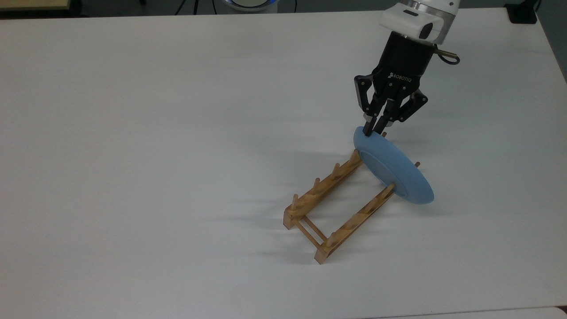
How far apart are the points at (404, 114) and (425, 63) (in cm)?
9.8
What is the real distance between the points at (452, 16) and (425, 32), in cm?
6.4
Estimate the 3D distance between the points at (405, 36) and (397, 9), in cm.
5.6
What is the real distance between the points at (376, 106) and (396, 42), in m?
0.108
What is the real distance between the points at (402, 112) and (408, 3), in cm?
17.9
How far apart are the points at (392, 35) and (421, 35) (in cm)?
7.1
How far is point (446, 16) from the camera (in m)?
0.582
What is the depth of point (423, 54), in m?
0.613
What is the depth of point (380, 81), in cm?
65.3
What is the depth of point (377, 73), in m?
0.648
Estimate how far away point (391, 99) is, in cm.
67.8
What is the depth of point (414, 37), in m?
0.607
